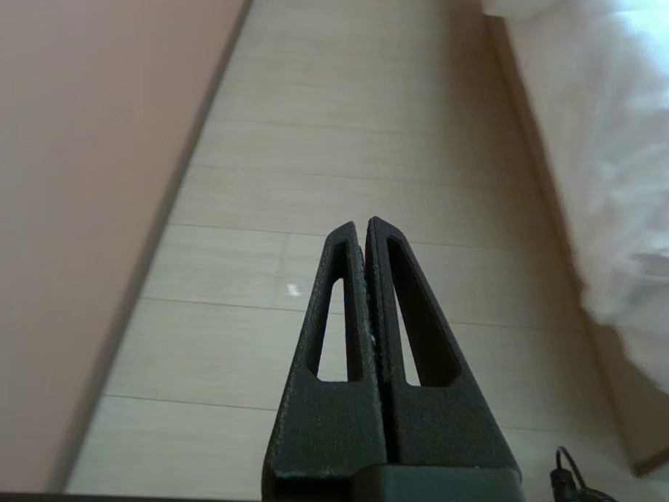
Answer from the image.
The distance from the camera to point 313,106 is 1.3 metres.
When point 388,163 and point 278,302 are compared by distance to the camera, the closer is point 278,302.
The extra depth of point 457,142 over point 518,289 is 0.3 metres.
The distance from the camera to point 230,23 is 1.4 metres.
